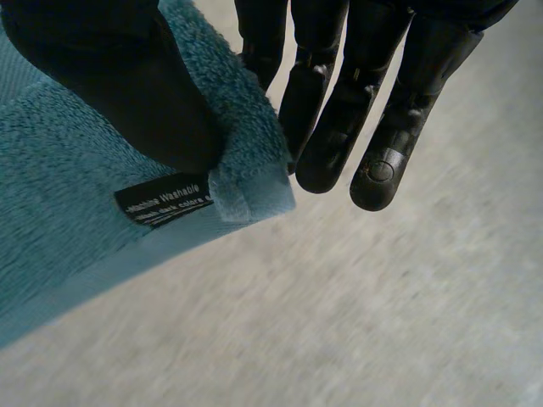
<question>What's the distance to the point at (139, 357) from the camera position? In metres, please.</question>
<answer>0.505</answer>
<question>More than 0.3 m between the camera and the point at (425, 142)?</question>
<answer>Yes</answer>
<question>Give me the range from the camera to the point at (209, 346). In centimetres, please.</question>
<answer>54.0</answer>
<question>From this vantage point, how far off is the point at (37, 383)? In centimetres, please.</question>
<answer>46.1</answer>
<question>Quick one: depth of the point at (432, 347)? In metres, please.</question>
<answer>0.690</answer>
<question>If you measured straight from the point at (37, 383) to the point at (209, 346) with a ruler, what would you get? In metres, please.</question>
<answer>0.240</answer>
